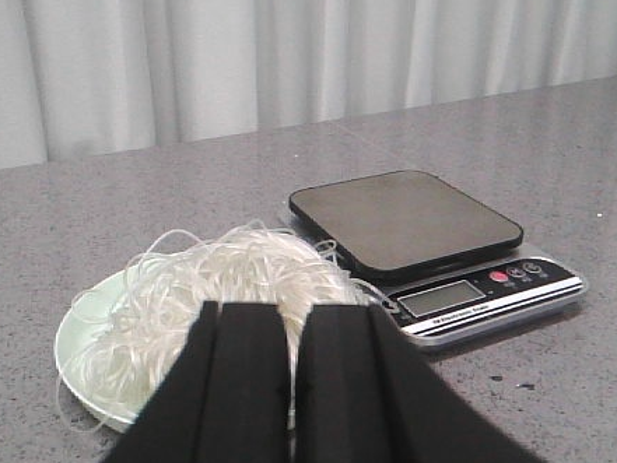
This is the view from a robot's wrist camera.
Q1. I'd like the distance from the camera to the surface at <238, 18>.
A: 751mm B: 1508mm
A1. A

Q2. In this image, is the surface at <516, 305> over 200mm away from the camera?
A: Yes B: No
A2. A

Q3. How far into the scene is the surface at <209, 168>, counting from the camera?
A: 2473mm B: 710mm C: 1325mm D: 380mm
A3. B

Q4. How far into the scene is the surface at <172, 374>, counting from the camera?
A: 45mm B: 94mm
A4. B

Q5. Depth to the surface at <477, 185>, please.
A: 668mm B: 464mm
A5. A

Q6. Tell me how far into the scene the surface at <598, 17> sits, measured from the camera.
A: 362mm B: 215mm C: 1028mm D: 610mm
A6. C

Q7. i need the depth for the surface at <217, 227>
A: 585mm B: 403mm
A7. A

